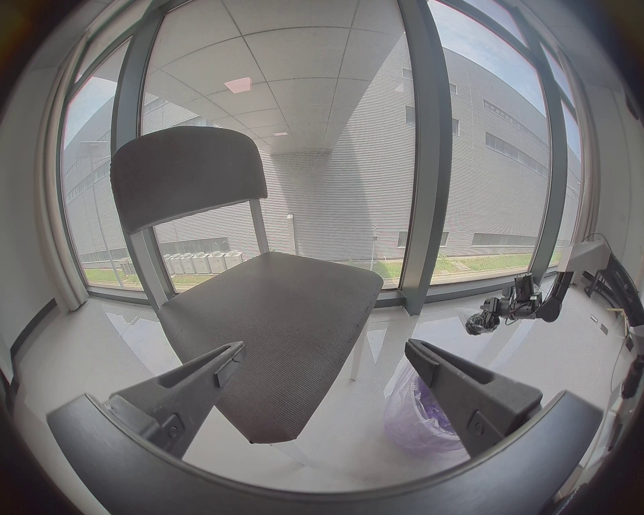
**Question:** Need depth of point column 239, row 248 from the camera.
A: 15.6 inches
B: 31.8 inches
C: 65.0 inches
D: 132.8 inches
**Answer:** B

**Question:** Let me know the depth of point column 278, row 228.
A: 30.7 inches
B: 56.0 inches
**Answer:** A

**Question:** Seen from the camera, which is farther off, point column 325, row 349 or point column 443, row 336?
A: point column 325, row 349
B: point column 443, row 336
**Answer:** B

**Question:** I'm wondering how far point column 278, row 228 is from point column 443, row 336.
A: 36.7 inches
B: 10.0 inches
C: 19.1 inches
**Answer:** A

